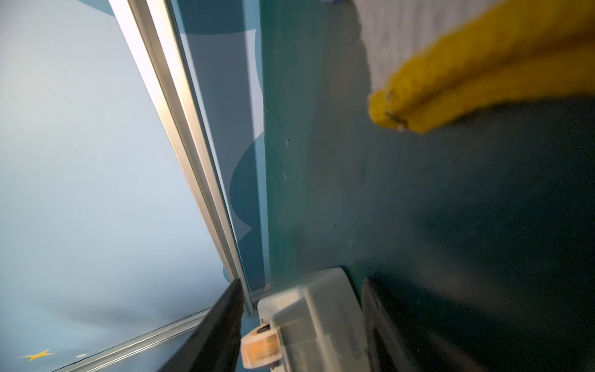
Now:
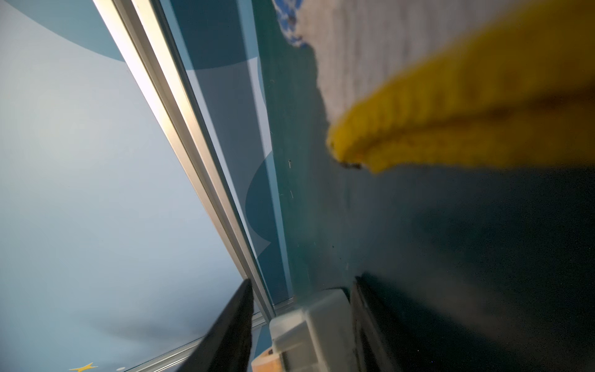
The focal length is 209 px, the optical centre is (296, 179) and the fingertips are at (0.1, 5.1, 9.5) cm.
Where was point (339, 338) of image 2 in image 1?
[338, 314]
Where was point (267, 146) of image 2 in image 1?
[258, 126]
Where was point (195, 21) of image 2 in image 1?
out of view
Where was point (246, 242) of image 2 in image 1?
[230, 225]
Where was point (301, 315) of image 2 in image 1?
[298, 293]
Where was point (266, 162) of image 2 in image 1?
[255, 144]
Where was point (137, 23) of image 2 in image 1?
out of view
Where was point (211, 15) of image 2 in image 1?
out of view
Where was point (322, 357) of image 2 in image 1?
[321, 332]
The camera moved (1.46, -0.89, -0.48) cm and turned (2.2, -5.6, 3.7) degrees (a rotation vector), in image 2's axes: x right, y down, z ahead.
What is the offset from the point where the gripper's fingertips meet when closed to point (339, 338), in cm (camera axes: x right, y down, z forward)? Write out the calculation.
Match in image 1: (338, 314)
Lens distortion: small
With the camera's turn undone = (338, 314) rotated by (-2.2, 5.6, -3.7) degrees = (371, 326)
Parallax in x = 371 − 339 = 32 px
Pixels from centre = 371 − 296 = 75 px
Depth = (focal length × move right − pixels from centre × move ahead) / parallax = (209 × 1.46 − 75 × (-0.48)) / 32 = (305.14 − (-36)) / 32 = 341.14 / 32 = 10.7 cm
Right of the camera ≈ 2.2 cm
Down from the camera ≈ 7.6 cm
From the fingertips = (right, down, depth) − fingertips = (2.2, 7.6, 10.7) − (0.1, 5.1, 9.5) = (2.1, 2.5, 1.2) cm
Would the fingertips close on that exact spot? no
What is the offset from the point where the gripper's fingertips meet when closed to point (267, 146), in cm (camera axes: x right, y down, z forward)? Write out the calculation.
Match in image 1: (258, 126)
Lens distortion: small
With the camera's turn undone = (258, 126) rotated by (-2.2, 5.6, -3.7) degrees = (276, 137)
Parallax in x = 276 − 267 = 9 px, too small to triangulate
Depth ≈ 32.8 cm
Right of the camera ≈ -4.5 cm
Down from the camera ≈ -4.9 cm
From the fingertips = (right, down, depth) − fingertips = (-4.5, -4.9, 32.8) − (0.1, 5.1, 9.5) = (-4.6, -10.0, 23.3) cm
Would the fingertips close on that exact spot? no
